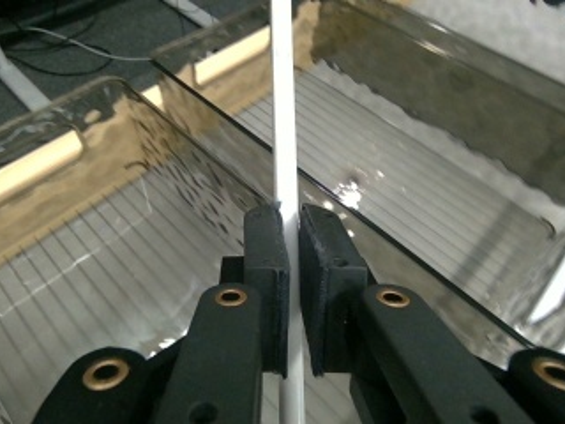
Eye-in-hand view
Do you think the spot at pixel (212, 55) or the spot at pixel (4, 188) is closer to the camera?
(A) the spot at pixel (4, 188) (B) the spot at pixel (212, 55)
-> A
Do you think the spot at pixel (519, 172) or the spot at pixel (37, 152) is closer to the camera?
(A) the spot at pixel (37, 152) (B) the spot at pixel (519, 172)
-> A
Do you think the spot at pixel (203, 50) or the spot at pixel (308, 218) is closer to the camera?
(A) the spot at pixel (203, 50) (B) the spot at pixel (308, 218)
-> B
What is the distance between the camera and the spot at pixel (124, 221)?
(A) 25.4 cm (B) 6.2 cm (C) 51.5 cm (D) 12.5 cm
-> A
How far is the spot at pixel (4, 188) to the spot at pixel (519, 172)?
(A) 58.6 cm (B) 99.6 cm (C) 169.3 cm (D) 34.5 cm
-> D
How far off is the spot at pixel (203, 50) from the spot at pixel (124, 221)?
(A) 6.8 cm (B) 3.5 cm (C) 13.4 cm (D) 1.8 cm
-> C
